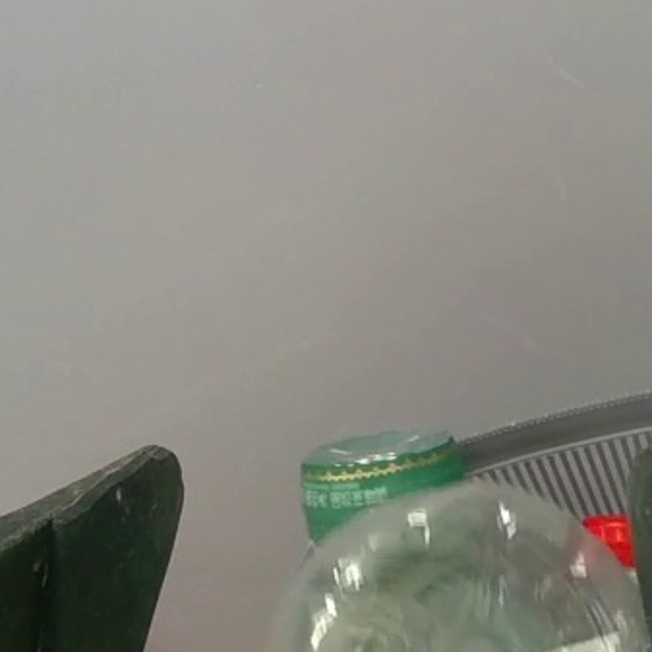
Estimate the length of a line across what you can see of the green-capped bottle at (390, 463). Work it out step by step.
True size ≈ 6.1 cm
Edges: (304, 500), (452, 437)
Apparent size = √((452 - 304)² + (500 - 437)²) = 161 px
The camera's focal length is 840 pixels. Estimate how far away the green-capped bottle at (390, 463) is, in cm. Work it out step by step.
Distance = focal length · true size / apparent size = 840 · 6.1 / 161 = 31.8 cm
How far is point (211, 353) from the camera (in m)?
0.44
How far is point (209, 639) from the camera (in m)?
0.55
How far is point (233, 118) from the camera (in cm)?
38.4
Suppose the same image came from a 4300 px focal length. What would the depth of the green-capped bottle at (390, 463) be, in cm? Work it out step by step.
Distance = focal length · true size / apparent size = 4300 · 6.1 / 161 = 162.9 cm
